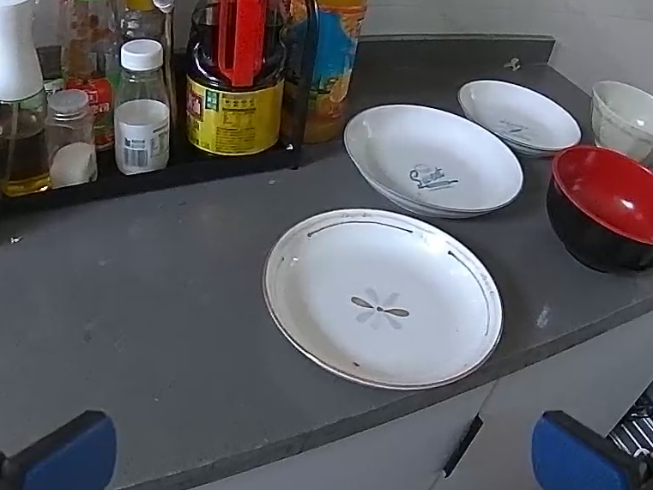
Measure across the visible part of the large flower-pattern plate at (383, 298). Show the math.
Real span ≈ 20.5 cm
Opposite edges: (269, 257), (499, 343)
Span in the image = √((499 − 269)² + (343 − 257)²) = 246 px
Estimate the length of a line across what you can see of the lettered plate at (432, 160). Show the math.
Real span ≈ 20.7 cm
Opposite edges: (343, 140), (523, 185)
Span in the image = √((523 − 343)² + (185 − 140)²) = 186 px
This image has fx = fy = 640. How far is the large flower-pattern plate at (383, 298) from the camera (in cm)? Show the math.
Distance = focal length × real span ÷ span in the image = 640 × 20.5 ÷ 246 = 53.3 cm
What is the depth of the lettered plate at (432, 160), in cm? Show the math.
Distance = focal length × real span ÷ span in the image = 640 × 20.7 ÷ 186 = 71.2 cm
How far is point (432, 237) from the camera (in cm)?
59.4
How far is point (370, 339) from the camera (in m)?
0.523
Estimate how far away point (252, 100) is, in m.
0.609
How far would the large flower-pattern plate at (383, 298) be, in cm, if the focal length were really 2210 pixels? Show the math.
Distance = focal length × real span ÷ span in the image = 2210 × 20.5 ÷ 246 = 184.2 cm
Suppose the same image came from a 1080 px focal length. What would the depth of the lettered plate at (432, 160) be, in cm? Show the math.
Distance = focal length × real span ÷ span in the image = 1080 × 20.7 ÷ 186 = 120.2 cm
